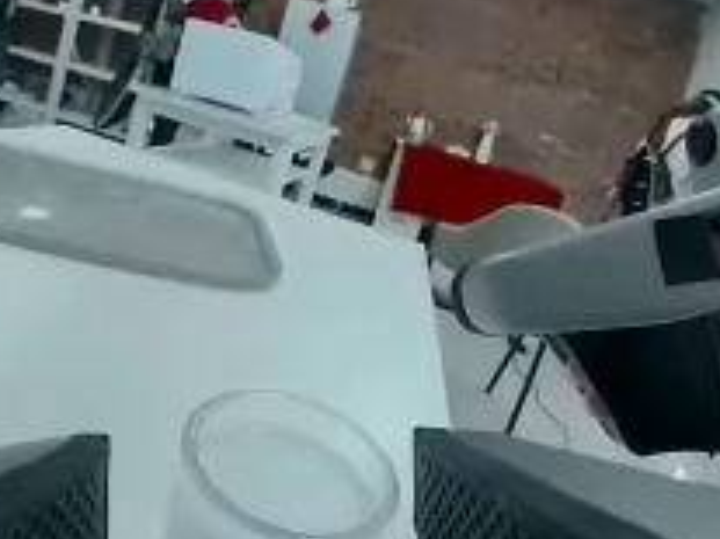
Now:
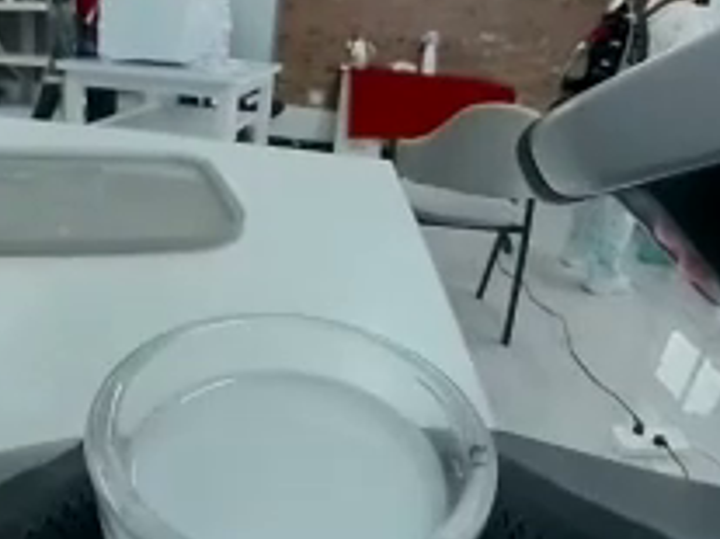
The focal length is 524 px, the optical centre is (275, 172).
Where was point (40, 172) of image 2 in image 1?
[106, 188]
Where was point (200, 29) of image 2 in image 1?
[270, 82]
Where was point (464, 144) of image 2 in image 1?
[500, 241]
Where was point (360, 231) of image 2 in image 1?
[381, 303]
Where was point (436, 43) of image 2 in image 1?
[494, 134]
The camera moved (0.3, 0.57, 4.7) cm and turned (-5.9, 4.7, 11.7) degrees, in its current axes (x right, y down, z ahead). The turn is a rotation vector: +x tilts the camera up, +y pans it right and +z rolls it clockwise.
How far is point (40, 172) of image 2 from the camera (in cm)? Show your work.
Same point in image 1: (106, 188)
Lens distortion: too large to triangulate
Depth ~ 48.1 cm
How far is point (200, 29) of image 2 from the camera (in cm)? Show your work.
Same point in image 1: (270, 82)
Lens distortion: small
With the camera's turn undone = (270, 82) rotated by (5.9, -4.7, -11.7) degrees = (202, 32)
Disparity in y = 32 - 29 = 3 px, too small to triangulate
Depth ~ 163.8 cm
